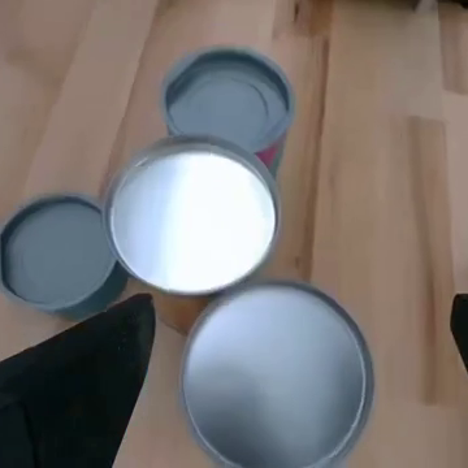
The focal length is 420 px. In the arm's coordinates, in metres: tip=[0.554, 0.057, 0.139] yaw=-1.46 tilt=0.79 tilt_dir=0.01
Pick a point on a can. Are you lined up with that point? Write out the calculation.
Can: pixel (228, 102)
Spot straight below the gripper: (288, 339)
Gap right in the picture ~ -0.026 m
Gap up in the picture ~ 0.117 m
Picture right, in the arm's axes = (cos(yaw), sin(yaw)) = (cos(-1.46), sin(-1.46)) = (0.111, -0.994)
Picture up, in the arm's axes = (-sin(yaw), cos(yaw)) = (0.994, 0.111)
Move = gap right * picture right + gap up * picture up = -0.026 * (0.111, -0.994) + 0.117 * (0.994, 0.111) = (0.113, 0.039) m
Goal = tip + move = (0.554, 0.057) + (0.113, 0.039) = (0.667, 0.096) m
Distance to move = sqrt(0.113**2 + 0.039**2) = 0.120 m
Lined up (within 0.02 m)? 0.120 >= 0.02, so no
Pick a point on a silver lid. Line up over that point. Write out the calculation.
Silver lid: pixel (193, 200)
Spot straight below the gripper: (288, 339)
Gap right in the picture ~ -0.037 m
Gap up in the picture ~ 0.052 m
Picture right, in the arm's axes = (cos(yaw), sin(yaw)) = (cos(-1.46), sin(-1.46)) = (0.111, -0.994)
Picture up, in the arm's axes = (-sin(yaw), cos(yaw)) = (0.994, 0.111)
Move = gap right * picture right + gap up * picture up = -0.037 * (0.111, -0.994) + 0.052 * (0.994, 0.111) = (0.048, 0.043) m
Goal = tip + move = (0.554, 0.057) + (0.048, 0.043) = (0.602, 0.100) m
Distance to move = sqrt(0.048**2 + 0.043**2) = 0.064 m
Lined up before the move (within 0.02 m)? 0.064 >= 0.02, so no
